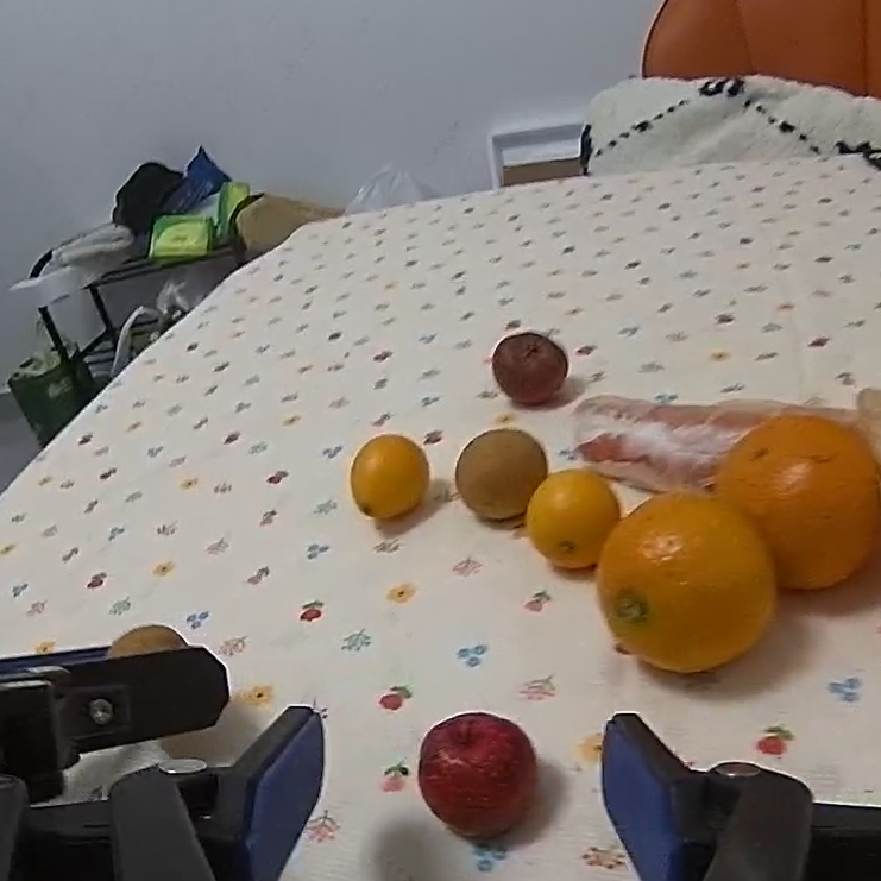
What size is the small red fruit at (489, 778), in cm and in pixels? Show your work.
Actual span ≈ 2.3 cm
Edges: (417, 778), (539, 778)
Span in pixels = 539 − 417 = 122 px
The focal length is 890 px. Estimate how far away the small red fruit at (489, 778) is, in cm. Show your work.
Depth = focal length × actual span / span in pixels = 890 × 2.3 / 122 = 16.8 cm
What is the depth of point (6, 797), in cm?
8.3
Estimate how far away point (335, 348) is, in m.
0.388
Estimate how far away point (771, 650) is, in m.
0.190
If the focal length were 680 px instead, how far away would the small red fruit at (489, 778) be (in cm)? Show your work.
Depth = focal length × actual span / span in pixels = 680 × 2.3 / 122 = 12.8 cm
